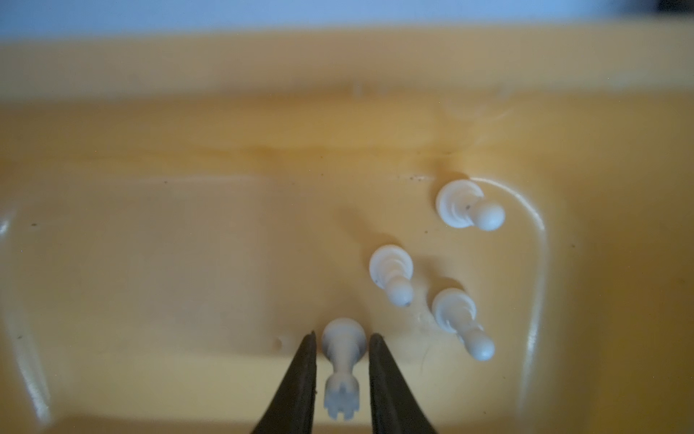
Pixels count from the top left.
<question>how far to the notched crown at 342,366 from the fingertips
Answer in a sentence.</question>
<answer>Distance is 7 mm.</answer>
